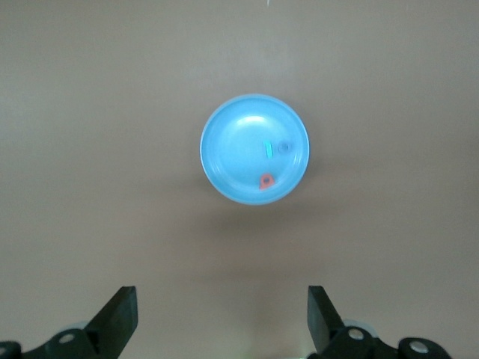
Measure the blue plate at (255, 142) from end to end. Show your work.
True span ≈ 20.0 cm
Endpoints: (254, 94), (254, 204)
Span in the image = 204 − 94 = 110 px
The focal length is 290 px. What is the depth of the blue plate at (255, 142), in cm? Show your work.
Depth = focal length × true span / span in the image = 290 × 20.0 / 110 = 52.7 cm
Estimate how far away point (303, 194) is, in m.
0.56
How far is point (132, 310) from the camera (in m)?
0.14
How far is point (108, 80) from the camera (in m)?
0.53
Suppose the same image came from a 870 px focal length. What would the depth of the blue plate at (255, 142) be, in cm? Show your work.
Depth = focal length × true span / span in the image = 870 × 20.0 / 110 = 158.2 cm
